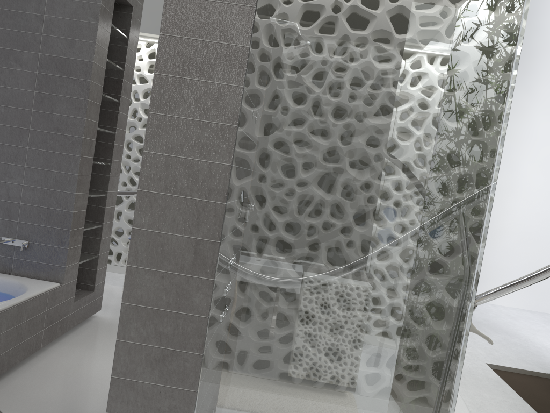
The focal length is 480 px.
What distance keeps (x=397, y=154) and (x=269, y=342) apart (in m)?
0.78

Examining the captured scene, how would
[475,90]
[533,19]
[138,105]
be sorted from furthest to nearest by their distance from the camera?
[533,19], [138,105], [475,90]

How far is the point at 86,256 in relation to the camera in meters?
3.88

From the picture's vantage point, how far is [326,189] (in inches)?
63.6

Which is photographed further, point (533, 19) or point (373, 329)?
point (533, 19)

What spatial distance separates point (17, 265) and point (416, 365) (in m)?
2.96

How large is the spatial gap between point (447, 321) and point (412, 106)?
28.9 inches

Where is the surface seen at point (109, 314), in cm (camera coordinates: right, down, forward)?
(-149, 98, 429)

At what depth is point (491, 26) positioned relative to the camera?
5.13ft

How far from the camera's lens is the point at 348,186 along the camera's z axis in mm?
1611

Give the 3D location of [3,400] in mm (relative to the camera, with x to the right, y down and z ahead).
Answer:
(-1500, 1070, 2632)

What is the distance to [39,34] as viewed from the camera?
132 inches

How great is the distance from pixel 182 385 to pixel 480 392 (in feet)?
11.5

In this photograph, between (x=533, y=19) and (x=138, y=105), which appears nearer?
(x=138, y=105)

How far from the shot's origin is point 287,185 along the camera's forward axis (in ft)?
5.31

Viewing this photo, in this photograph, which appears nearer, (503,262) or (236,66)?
(236,66)

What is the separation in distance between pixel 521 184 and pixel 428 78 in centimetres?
778

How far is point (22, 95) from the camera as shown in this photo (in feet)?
11.1

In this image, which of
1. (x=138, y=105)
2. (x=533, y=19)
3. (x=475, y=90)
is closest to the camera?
(x=475, y=90)

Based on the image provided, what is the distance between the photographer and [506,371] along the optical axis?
16.6 ft

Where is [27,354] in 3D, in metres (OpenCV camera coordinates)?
(-1.60, 0.96, 3.07)

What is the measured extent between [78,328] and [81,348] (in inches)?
15.9

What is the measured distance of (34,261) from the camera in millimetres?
3426
